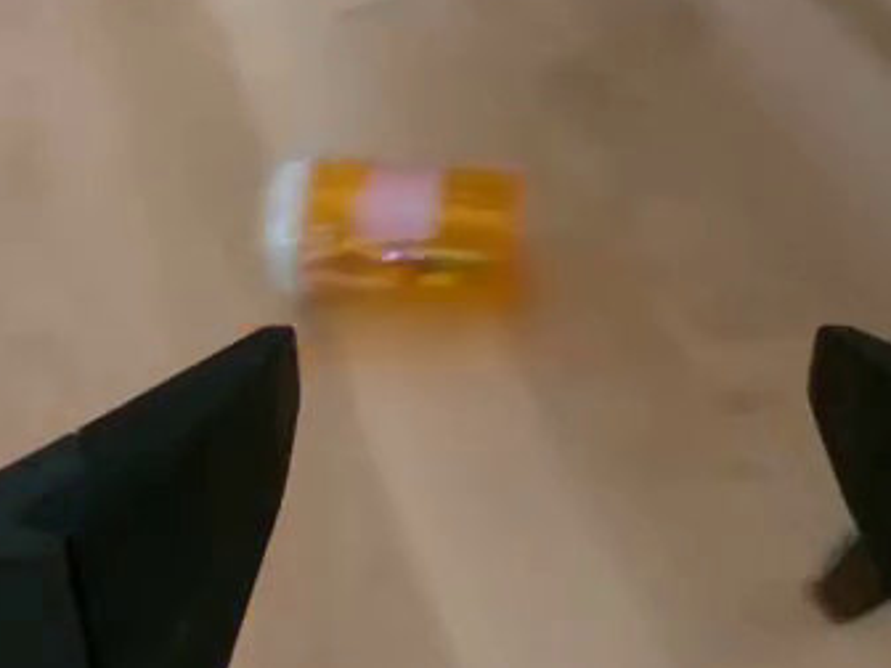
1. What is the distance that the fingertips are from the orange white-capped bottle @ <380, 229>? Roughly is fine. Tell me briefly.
Around 0.14 m to the orange white-capped bottle @ <380, 229>.
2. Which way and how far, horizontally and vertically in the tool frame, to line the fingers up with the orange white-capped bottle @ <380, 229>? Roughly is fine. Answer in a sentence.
Aligning the claw with the orange white-capped bottle @ <380, 229> in the gripper's frame takes 0.04 m left and 0.04 m down.
